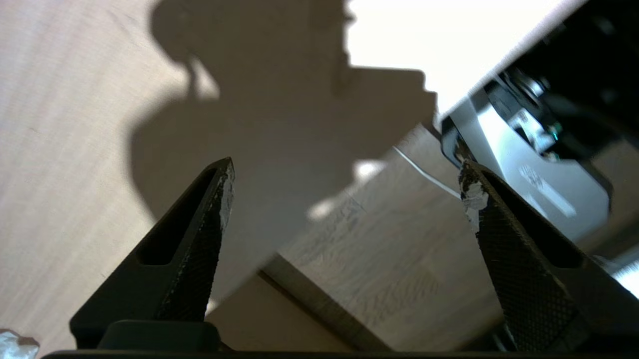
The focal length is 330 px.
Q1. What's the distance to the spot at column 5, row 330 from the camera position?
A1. ~0.351 m

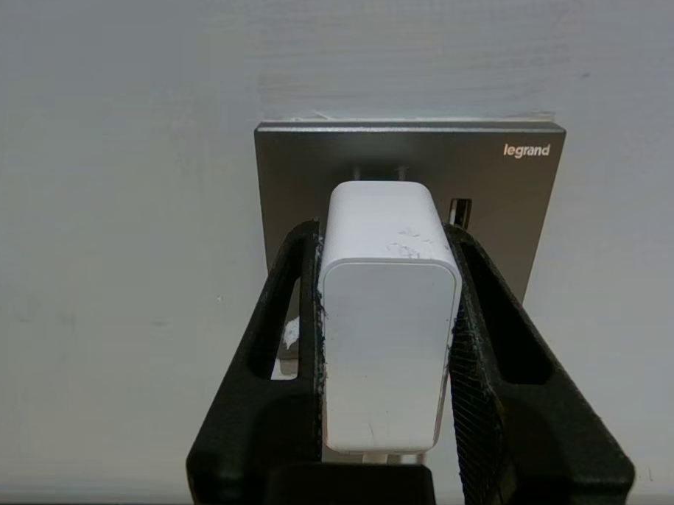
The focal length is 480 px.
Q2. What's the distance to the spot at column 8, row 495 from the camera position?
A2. ~0.250 m

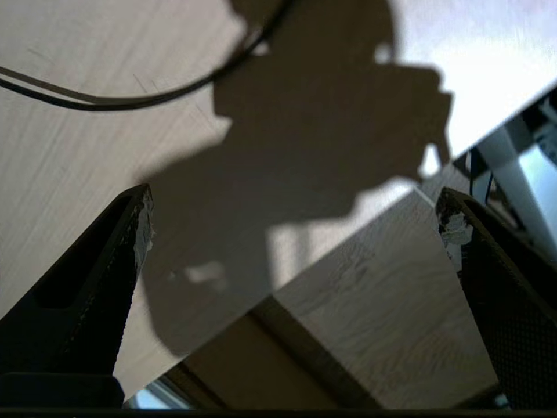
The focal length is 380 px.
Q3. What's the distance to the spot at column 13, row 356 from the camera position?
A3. ~0.060 m

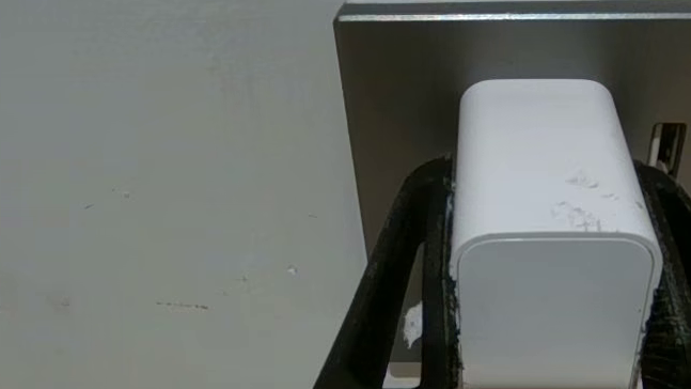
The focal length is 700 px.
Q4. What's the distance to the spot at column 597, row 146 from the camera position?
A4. ~0.108 m

